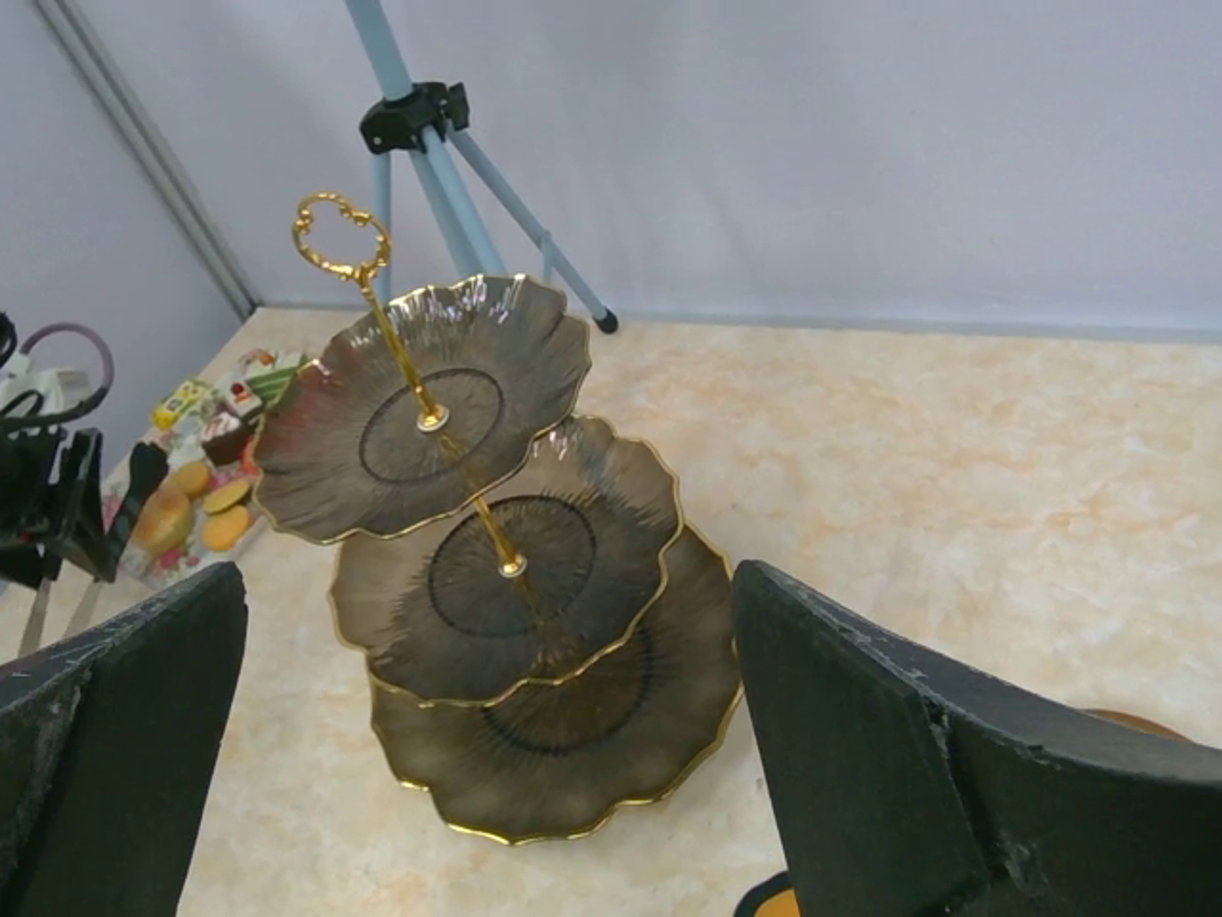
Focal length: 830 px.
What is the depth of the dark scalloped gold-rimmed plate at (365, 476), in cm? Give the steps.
Real size ≈ 16.5 cm
Edges: (263, 510), (563, 313)
Size in pixels = √((563 − 263)² + (510 − 313)²) = 359 px
Depth = focal length × real size / size in pixels = 830 × 16.5 / 359 = 38.1 cm
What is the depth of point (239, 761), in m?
0.586
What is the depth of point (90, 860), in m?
0.092
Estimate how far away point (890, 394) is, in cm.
63.5
